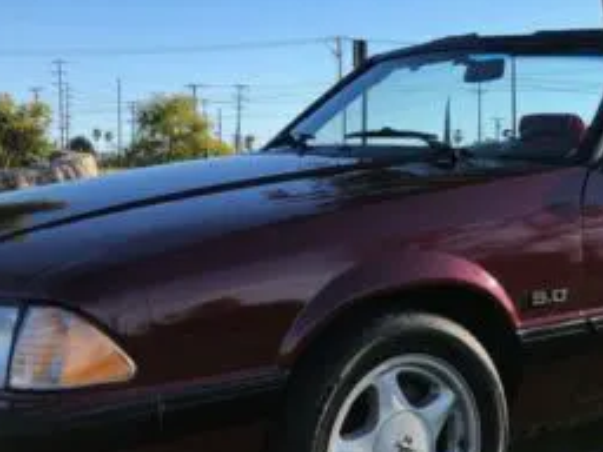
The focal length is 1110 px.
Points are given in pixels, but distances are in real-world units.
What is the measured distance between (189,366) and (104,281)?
278mm

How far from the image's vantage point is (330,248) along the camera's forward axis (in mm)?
2843

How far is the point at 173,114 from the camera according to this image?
3579cm

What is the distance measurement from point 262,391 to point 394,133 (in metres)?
1.57

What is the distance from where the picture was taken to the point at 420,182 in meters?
3.20

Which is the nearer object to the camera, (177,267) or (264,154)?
(177,267)

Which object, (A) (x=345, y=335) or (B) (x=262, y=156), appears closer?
(A) (x=345, y=335)

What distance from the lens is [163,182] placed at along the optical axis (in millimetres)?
3578

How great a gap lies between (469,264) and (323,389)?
590mm

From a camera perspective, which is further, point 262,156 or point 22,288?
point 262,156

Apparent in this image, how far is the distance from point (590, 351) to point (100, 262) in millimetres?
1578

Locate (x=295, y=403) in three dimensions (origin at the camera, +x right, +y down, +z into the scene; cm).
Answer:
(-1, 45, 278)

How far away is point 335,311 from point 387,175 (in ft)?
2.17

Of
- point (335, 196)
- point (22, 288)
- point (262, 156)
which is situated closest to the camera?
point (22, 288)

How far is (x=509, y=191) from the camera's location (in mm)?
3220

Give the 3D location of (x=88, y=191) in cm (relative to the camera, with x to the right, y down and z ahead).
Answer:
(-65, -10, 356)

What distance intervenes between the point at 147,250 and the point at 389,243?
64 centimetres

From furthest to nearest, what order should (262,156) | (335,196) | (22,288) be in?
(262,156), (335,196), (22,288)

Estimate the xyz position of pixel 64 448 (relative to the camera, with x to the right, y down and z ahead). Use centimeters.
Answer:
(-52, 50, 253)

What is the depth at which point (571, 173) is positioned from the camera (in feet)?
11.0

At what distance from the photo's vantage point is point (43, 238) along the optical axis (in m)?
2.89

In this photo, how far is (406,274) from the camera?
2.93m

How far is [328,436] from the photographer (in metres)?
2.82
